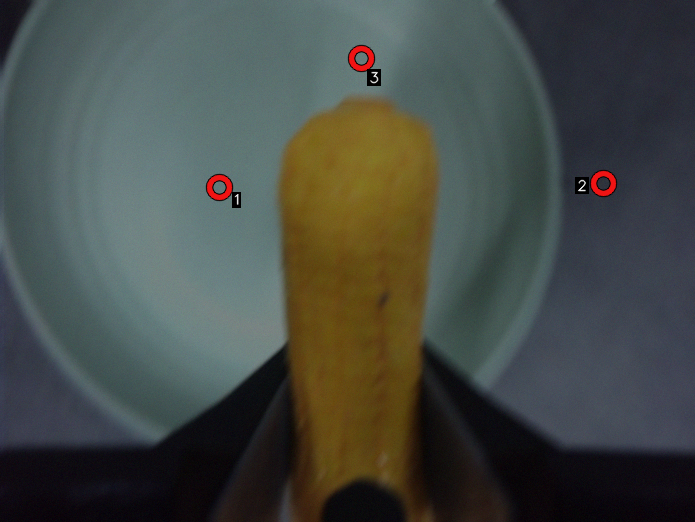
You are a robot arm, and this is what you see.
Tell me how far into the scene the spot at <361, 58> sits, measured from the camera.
Approx. 7.5 in.

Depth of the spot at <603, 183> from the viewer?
Approx. 8.3 in.

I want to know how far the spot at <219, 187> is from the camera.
Approx. 7.9 in.

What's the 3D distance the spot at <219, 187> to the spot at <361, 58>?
Approx. 3.0 in.

